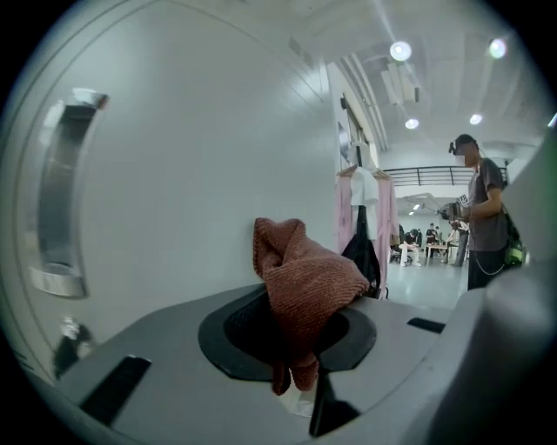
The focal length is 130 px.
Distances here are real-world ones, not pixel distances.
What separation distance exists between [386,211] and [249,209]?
3.776 ft

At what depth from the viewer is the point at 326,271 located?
7.4 centimetres

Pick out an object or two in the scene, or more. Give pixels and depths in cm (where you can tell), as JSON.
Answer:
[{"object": "person", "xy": [483, 216]}, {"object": "bunched cloth", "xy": [301, 276], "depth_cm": 7.6}]

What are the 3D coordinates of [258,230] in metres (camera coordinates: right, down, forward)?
(-0.018, 0.008, 0.102)

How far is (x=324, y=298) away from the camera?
0.217 feet

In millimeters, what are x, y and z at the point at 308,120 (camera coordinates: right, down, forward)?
(36, -129, 141)

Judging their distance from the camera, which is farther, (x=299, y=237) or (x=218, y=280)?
(x=299, y=237)

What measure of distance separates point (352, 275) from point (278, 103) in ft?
0.54

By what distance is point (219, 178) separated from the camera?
0.08m

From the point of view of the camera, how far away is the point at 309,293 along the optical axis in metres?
0.07

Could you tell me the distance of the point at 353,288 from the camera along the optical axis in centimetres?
6.8

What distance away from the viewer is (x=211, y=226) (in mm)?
76

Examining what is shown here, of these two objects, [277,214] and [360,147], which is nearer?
[277,214]

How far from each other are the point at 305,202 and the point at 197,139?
112mm

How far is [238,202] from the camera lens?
0.09 metres

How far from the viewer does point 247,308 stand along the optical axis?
0.226 ft

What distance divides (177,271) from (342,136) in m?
1.97

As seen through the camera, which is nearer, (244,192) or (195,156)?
(195,156)
